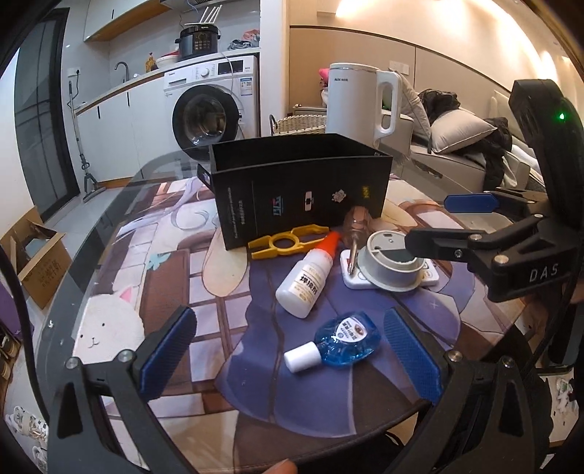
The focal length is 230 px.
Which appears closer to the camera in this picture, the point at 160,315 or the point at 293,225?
the point at 160,315

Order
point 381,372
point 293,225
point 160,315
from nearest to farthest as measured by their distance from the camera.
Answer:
1. point 381,372
2. point 160,315
3. point 293,225

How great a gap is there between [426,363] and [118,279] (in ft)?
0.771

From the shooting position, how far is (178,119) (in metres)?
1.107

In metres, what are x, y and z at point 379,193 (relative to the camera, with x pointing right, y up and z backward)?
(0.095, 0.053, -0.225)

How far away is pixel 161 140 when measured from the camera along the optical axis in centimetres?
128.8

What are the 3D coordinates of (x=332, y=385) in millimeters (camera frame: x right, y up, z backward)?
(23, -80, -106)

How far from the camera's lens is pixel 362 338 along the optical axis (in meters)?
0.113

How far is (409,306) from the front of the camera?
147 mm

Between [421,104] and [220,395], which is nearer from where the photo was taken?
[220,395]

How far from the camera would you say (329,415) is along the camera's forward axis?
9.1cm

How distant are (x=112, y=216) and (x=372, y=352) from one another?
0.379 meters

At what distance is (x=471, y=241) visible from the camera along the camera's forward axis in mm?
87

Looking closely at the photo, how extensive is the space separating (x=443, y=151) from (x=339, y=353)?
1373 mm

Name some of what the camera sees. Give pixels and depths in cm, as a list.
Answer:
- white glue bottle [305,283]: 14.3 cm
- black box [299,190]: 19.0 cm
- blue eye-drop bottle [345,341]: 11.2 cm

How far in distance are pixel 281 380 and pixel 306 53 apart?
1.947 m

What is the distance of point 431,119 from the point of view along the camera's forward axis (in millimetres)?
1087

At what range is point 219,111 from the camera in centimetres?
118.1
